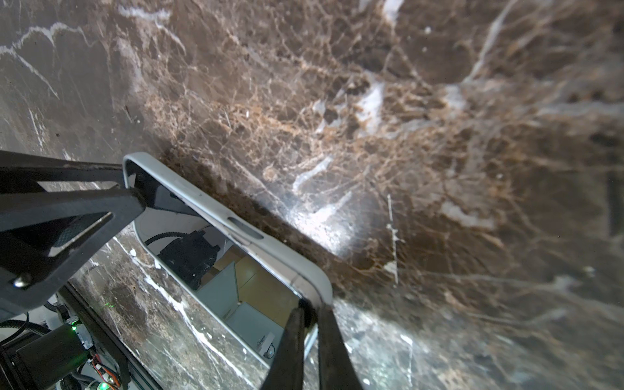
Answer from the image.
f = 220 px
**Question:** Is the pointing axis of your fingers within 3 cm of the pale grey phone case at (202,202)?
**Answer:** no

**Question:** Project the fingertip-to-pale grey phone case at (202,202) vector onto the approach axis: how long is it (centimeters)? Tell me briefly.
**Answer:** Roughly 3.8 cm.

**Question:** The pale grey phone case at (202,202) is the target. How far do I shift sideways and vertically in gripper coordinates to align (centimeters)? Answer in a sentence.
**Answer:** You'd move 5.5 cm left and 3.3 cm up.

